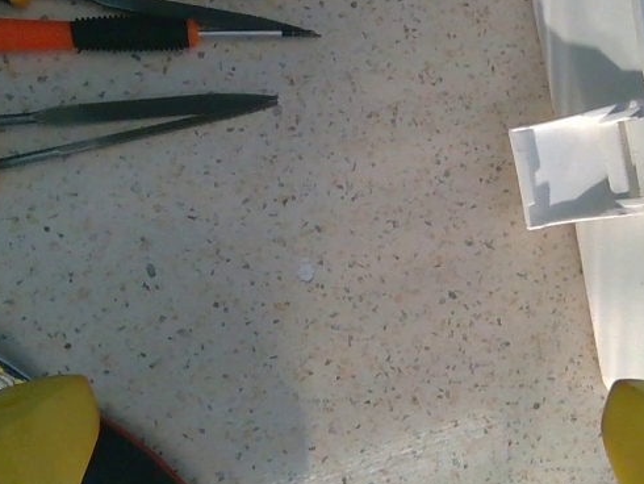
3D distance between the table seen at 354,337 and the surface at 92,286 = 0.110 m
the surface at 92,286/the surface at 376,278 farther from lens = the surface at 376,278
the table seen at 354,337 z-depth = 0.231 m
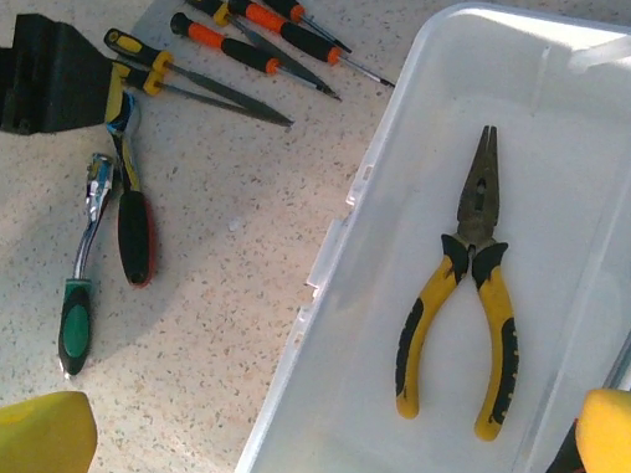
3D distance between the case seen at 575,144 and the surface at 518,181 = 0.036 m
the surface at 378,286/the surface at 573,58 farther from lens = the surface at 378,286
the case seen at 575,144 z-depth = 0.257 m
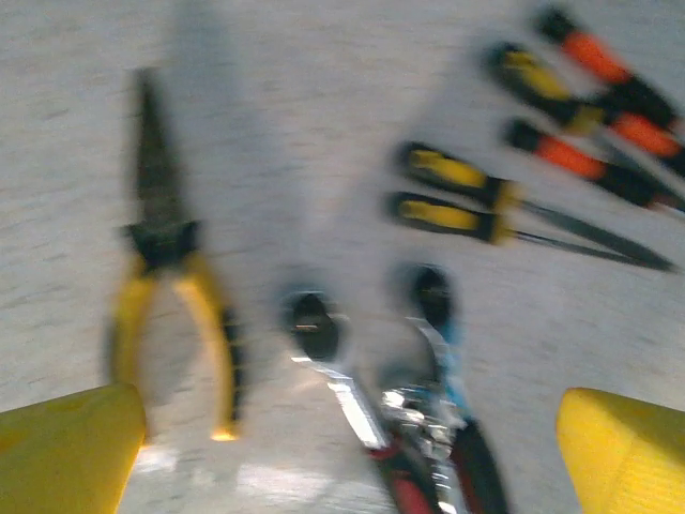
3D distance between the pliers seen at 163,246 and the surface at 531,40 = 0.206 m
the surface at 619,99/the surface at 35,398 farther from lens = the surface at 619,99
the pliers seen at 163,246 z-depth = 0.174 m
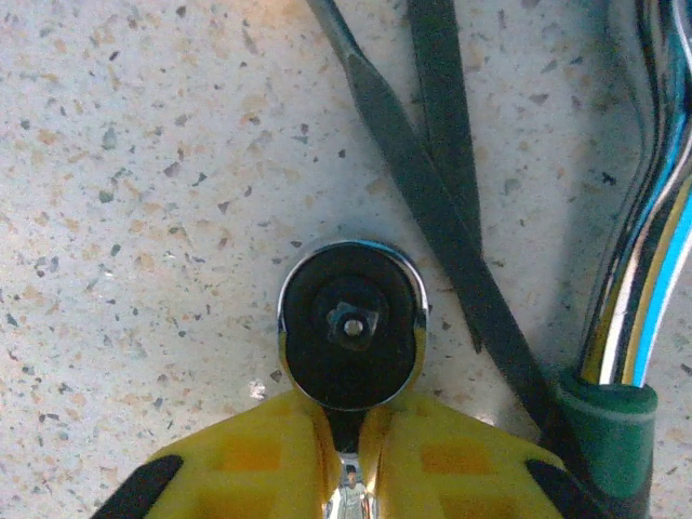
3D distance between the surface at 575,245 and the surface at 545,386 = 0.029 m
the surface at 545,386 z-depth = 0.086 m
